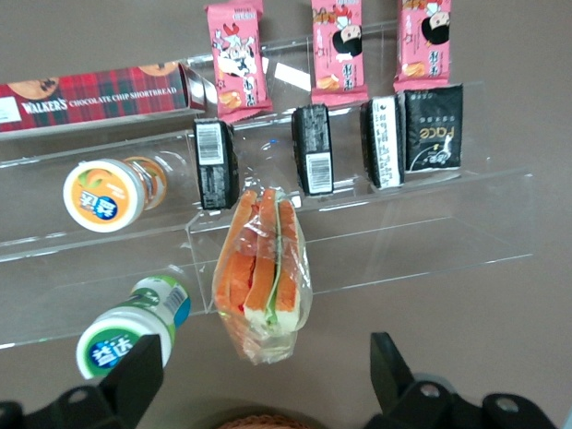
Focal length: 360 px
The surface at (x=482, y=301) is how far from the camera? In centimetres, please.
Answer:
47.2 centimetres
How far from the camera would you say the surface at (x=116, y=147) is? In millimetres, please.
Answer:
413 millimetres
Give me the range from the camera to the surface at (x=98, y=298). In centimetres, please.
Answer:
42.6 centimetres
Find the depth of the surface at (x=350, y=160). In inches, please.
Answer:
16.8 inches
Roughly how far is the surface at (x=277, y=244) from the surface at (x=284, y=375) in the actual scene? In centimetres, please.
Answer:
32.7 centimetres
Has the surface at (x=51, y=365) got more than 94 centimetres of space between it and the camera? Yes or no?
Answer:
no
